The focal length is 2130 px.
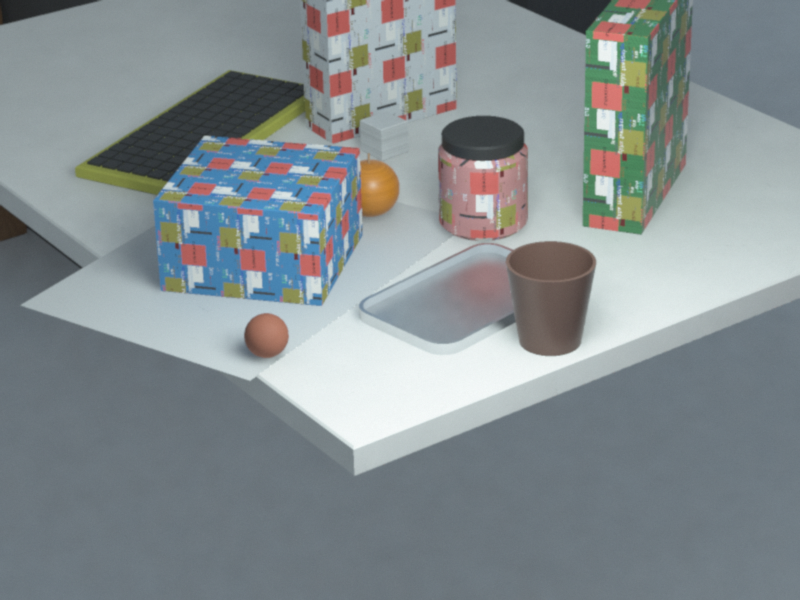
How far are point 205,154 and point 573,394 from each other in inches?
60.06

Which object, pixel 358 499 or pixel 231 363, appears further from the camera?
pixel 358 499

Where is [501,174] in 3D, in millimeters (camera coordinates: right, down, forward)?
(98, -121, 2056)

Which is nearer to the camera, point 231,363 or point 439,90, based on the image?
point 231,363

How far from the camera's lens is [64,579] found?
3.06 metres

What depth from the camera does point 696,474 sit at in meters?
3.26

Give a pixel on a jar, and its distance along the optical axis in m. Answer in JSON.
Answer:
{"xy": [483, 178], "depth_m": 2.054}

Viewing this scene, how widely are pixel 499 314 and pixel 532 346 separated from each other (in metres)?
0.07

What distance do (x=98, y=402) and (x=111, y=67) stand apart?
3.531 ft

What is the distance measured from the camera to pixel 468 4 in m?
2.68

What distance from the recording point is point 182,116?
234.4 centimetres

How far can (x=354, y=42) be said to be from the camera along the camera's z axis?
2273mm

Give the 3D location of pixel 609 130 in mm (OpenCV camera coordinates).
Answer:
(202, -164, 2058)

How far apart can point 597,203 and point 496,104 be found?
33.4 centimetres

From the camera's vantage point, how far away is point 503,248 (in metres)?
2.05

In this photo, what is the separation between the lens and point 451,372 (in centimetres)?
186.8

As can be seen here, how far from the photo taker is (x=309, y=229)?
6.380 ft

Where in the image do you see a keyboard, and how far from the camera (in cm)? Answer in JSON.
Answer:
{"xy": [191, 120], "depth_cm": 233.3}

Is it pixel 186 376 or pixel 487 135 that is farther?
pixel 186 376
